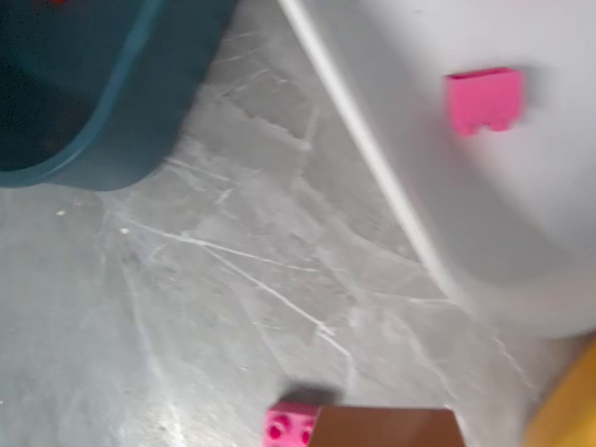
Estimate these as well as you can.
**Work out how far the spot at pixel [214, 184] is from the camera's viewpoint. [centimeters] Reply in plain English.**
The estimated depth of the spot at pixel [214, 184] from the camera is 24.7 cm.

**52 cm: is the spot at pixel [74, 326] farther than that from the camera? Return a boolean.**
False

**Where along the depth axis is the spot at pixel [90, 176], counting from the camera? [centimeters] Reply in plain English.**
The spot at pixel [90, 176] lies at roughly 21.2 cm from the camera.

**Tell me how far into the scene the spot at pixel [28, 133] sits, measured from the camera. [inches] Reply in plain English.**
In this image, the depth of the spot at pixel [28, 133] is roughly 10.8 in.

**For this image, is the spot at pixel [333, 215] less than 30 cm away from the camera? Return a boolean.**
True

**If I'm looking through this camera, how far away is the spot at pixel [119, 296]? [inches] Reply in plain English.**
Seen from the camera, the spot at pixel [119, 296] lies at a depth of 9.8 in.

